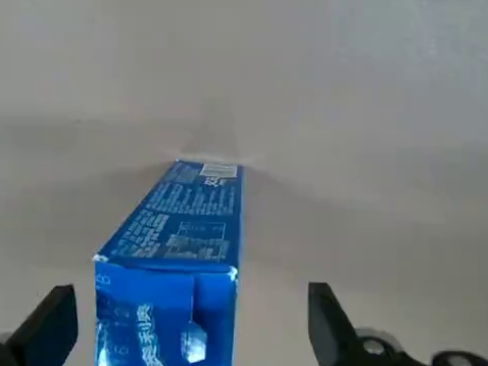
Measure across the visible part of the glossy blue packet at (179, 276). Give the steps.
Physical size ≈ 5.1 cm
Opposite edges: (95, 274), (237, 278)
Size in the image = √((237 - 95)² + (278 - 274)²) = 142 px
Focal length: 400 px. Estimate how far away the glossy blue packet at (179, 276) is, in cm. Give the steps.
Depth = focal length · physical size / size in the image = 400 · 5.1 / 142 = 14.4 cm
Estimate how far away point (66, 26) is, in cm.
29.6
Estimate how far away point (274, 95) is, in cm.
30.0
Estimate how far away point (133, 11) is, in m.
0.292
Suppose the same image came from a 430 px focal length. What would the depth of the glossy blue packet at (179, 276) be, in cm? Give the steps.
Depth = focal length · physical size / size in the image = 430 · 5.1 / 142 = 15.4 cm
